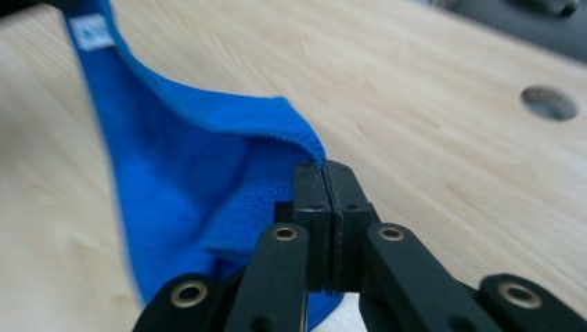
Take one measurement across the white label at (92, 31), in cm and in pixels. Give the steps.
Real span ≈ 2.2 cm
Opposite edges: (74, 36), (106, 29)
Span in pixels = √((106 − 74)² + (36 − 29)²) = 33 px
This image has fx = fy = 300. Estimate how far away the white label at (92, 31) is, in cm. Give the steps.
Distance from the camera = focal length × real span ÷ span in pixels = 300 × 2.2 ÷ 33 = 20.0 cm
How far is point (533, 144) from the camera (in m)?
0.27
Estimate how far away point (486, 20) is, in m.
1.42
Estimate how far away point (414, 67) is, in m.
0.33
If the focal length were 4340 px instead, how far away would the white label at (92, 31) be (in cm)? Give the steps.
Distance from the camera = focal length × real span ÷ span in pixels = 4340 × 2.2 ÷ 33 = 289.3 cm
